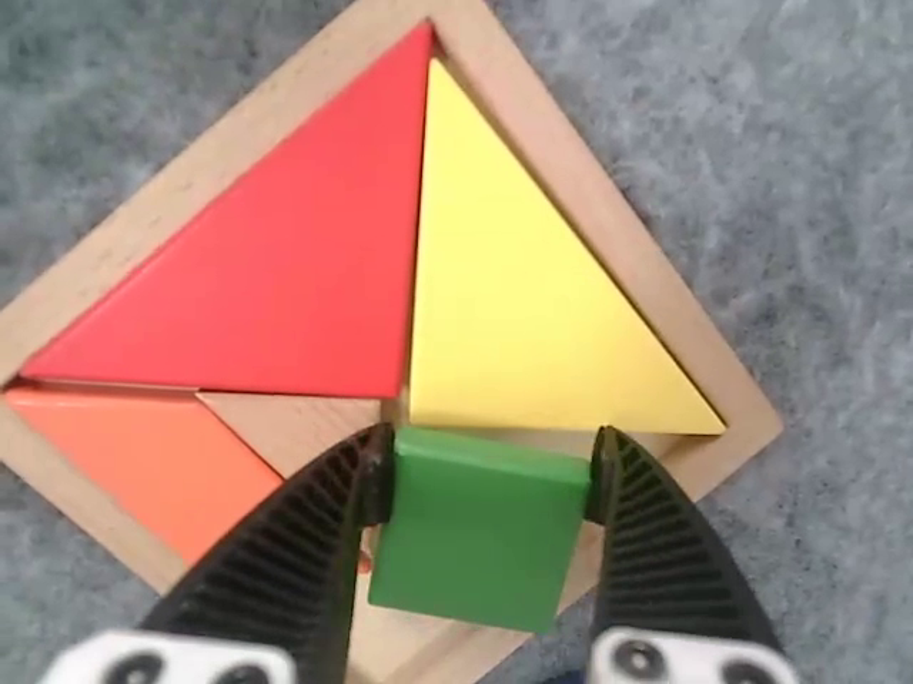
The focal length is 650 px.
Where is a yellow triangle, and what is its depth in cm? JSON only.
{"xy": [514, 315], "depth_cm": 12.6}
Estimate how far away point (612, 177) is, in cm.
13.1
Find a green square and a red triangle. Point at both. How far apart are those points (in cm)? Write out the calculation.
Green square: at (478, 535), depth ~ 11.9 cm
Red triangle: at (287, 272), depth ~ 11.8 cm
Gap across the image ~ 6.0 cm
Depth gap = 11.9 - 11.8 = 0.1 cm
Total distance = sqrt(gap across the image**2 + depth gap**2) = sqrt(6.0**2 + 0.1**2) = 6.0 cm
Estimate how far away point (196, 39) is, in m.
0.12
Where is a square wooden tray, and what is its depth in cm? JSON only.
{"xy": [592, 214], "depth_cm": 12.6}
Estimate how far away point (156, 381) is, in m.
0.12
